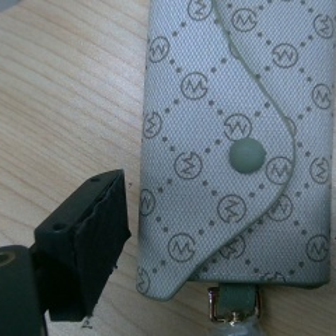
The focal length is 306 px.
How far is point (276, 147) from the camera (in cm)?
8.9
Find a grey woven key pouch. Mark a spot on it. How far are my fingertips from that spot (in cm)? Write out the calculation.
Where the fingertips would meet: pixel (232, 185), depth ≈ 11.2 cm
Grey woven key pouch: pixel (237, 140), depth ≈ 8.9 cm
Ahead = object depth - fingertip depth = 8.9 - 11.2 = -2.3 cm
Right of the fingertips ≈ 0.0 cm
Down from the fingertips ≈ -1.4 cm
Straight-line distance = √(ahead² + right² + down²) = √((-2.3)² + 0.0² + (-1.4)²) = 2.7 cm
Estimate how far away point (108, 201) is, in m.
0.08
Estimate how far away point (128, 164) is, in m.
0.12
